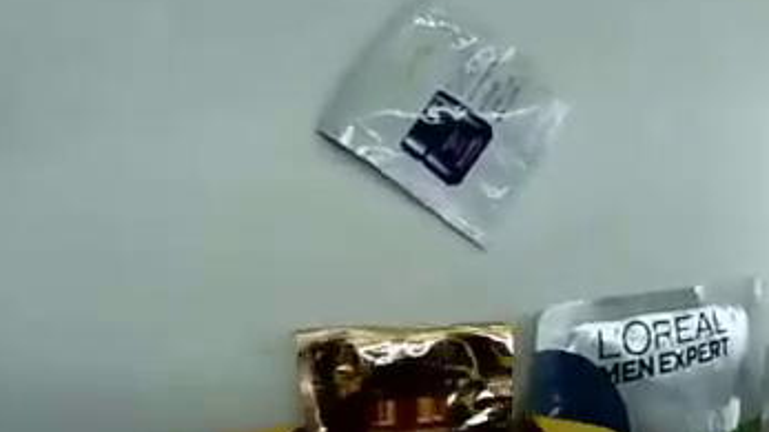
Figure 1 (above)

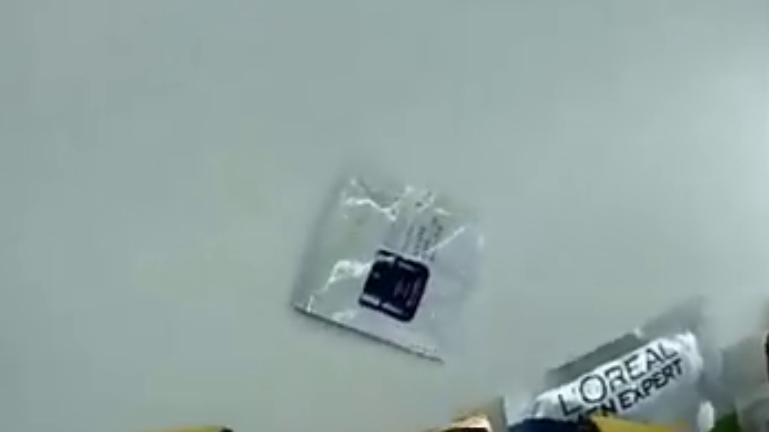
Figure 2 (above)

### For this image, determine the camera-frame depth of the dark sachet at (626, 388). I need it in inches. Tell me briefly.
6.7 in.

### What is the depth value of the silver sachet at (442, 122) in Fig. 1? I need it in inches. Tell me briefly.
Roughly 5.5 in from the viewpoint.

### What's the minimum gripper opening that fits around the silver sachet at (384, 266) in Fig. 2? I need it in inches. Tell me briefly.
Probably around 2.5 in.

